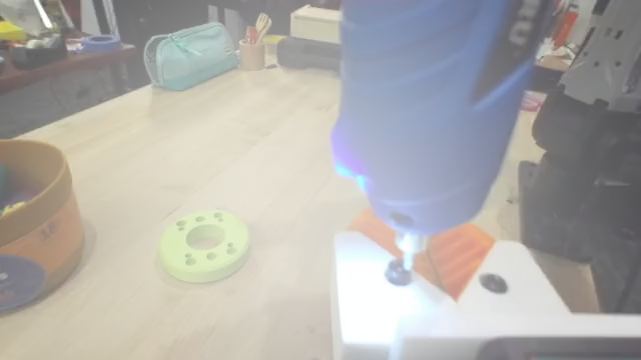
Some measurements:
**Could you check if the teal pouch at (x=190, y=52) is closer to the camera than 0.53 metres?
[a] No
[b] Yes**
a

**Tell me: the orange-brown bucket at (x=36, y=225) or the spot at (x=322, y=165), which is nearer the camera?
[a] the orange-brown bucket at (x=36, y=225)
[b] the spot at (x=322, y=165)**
a

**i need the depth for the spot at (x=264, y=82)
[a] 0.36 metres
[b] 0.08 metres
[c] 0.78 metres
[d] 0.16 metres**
c

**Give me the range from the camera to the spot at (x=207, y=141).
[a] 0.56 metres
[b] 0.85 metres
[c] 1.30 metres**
a

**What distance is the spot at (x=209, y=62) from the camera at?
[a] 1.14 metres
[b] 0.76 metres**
b

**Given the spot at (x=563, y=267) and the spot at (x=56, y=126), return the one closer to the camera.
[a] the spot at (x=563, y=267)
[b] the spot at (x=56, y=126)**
a

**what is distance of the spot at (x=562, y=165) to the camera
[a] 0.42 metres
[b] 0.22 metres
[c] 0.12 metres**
a

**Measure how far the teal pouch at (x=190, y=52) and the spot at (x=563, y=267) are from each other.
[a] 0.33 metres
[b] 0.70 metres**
b

